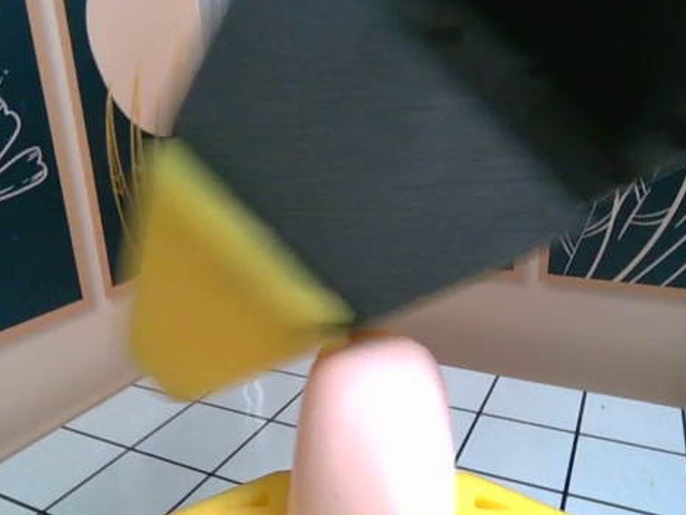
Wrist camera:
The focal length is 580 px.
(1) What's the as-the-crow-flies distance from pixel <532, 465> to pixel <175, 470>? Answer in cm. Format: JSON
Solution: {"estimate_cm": 33.3}
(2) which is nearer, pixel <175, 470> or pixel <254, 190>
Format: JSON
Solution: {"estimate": "pixel <254, 190>"}
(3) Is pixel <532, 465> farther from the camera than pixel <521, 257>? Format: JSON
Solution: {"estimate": true}
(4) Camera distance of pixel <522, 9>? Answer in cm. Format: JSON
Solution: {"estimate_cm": 7.3}
